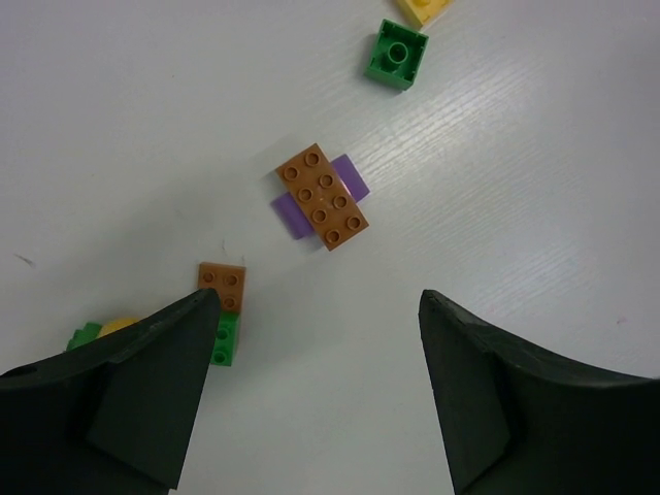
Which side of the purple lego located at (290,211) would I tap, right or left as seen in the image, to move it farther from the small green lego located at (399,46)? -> right
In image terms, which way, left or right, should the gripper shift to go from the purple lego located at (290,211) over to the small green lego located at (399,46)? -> right
